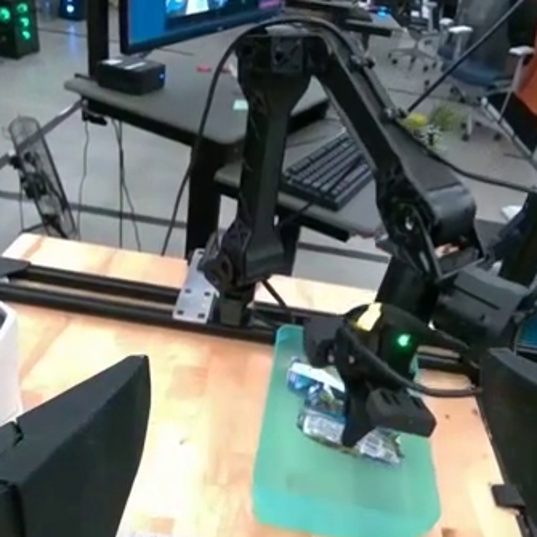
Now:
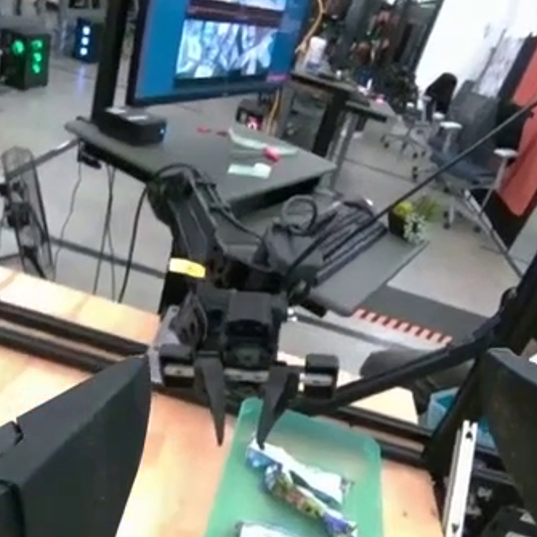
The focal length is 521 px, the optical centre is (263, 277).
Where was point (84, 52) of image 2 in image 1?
[70, 9]
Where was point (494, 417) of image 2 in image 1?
on the gripper
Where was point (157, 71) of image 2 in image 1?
[148, 13]
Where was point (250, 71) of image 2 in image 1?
[242, 0]
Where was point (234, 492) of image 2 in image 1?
[280, 414]
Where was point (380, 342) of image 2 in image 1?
hidden
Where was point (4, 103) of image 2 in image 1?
[0, 75]
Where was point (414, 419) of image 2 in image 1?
hidden
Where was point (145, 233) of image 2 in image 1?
[160, 182]
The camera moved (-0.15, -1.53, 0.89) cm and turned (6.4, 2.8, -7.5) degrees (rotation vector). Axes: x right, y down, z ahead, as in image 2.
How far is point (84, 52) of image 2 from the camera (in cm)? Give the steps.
Match in image 1: (70, 9)
Lens distortion: small
Corrected for the turn = (70, 9) rotated by (-6.4, -2.8, 7.5) degrees = (83, 52)
Disparity in x = 83 - 84 = -1 px, too small to triangulate
Depth: about 553.0 cm
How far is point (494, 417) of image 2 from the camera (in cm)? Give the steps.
Match in image 1: it moves with the camera, so can't triangulate
Depth: about 10.0 cm
